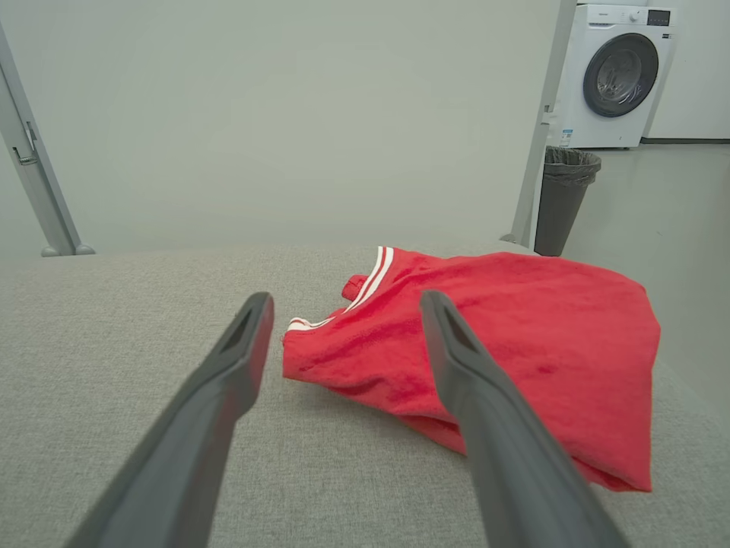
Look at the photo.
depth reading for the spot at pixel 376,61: 24.6 in
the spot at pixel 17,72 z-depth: 21.1 in
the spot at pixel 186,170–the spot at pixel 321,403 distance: 23.1 in
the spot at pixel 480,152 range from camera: 28.7 in
